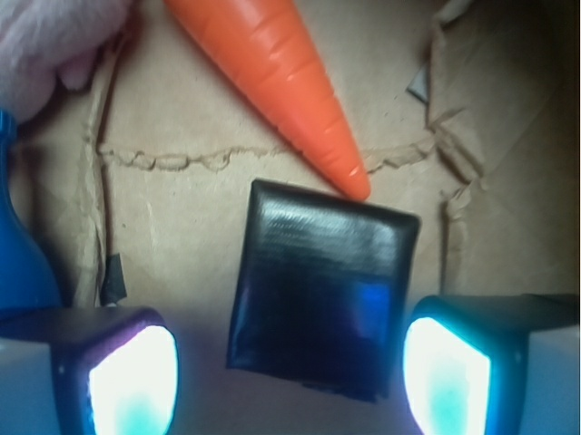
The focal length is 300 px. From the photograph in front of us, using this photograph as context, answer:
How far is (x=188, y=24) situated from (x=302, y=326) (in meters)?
0.084

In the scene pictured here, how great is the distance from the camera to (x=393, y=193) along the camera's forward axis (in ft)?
0.292

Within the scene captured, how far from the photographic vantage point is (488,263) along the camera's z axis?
8.7cm

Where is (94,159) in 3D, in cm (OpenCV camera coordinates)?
(-5.5, -1.9, 8.8)

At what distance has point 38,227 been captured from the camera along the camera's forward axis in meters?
0.090

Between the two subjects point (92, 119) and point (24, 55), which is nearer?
point (24, 55)

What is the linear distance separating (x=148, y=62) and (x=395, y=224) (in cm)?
8.9

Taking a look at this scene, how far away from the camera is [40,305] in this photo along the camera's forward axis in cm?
6.6

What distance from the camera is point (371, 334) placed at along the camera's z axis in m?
0.072

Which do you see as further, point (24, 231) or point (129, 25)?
point (129, 25)

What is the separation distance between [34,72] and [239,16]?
0.057 m

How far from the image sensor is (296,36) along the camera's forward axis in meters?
0.074

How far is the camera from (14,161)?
0.091 m

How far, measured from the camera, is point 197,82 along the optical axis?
92mm

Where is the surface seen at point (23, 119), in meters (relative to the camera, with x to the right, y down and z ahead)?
(-0.074, -0.030, 0.080)

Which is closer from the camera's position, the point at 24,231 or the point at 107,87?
the point at 24,231

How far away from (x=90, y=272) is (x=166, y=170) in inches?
1.47

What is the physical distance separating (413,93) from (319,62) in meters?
0.034

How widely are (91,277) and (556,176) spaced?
0.147 meters

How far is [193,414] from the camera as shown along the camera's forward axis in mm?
86

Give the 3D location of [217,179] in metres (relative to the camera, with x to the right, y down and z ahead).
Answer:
(-0.018, -0.013, 0.090)
